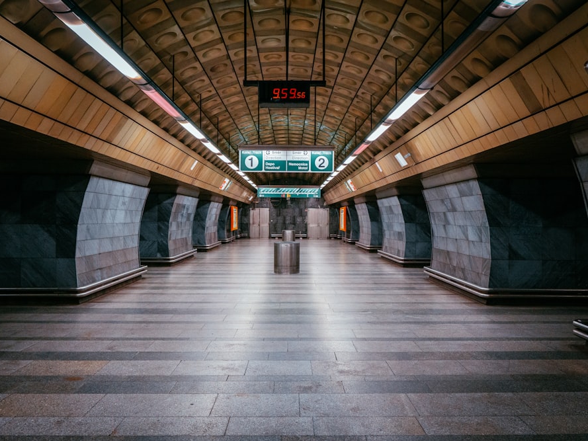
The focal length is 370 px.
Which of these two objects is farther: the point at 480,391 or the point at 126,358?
the point at 126,358

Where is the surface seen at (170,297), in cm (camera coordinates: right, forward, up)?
(-275, 811, -171)

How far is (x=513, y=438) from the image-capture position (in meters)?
2.93

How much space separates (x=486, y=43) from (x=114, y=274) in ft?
29.4

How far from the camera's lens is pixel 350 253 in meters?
19.1

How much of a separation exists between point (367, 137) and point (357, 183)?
9485mm

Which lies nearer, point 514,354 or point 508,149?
point 514,354

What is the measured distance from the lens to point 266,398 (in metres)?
3.52

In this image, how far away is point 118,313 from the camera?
267 inches

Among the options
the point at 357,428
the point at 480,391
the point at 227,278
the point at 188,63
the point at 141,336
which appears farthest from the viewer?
the point at 227,278

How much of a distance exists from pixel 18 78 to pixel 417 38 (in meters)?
5.64

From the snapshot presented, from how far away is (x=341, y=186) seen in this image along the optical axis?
21728 millimetres

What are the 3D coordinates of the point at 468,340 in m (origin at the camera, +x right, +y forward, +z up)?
(2.50, 5.37, -1.72)

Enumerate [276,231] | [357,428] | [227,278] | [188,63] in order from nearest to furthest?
1. [357,428]
2. [188,63]
3. [227,278]
4. [276,231]

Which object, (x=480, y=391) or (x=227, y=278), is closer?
(x=480, y=391)

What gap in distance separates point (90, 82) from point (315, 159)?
6.42 m

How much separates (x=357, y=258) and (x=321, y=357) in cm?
1229

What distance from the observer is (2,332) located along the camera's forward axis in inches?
215

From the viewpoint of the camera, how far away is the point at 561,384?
3910 millimetres

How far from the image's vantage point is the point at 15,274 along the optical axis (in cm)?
728

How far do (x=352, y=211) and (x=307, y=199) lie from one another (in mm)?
10062

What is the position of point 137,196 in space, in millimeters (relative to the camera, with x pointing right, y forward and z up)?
(-4503, 10517, 687)

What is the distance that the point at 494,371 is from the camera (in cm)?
421
